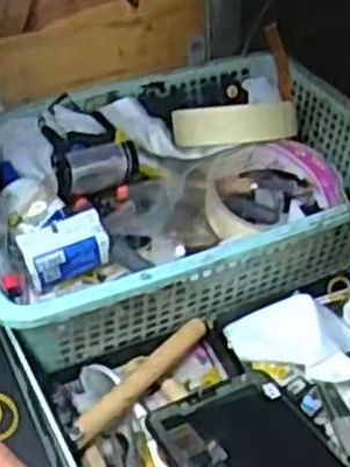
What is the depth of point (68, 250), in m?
0.47
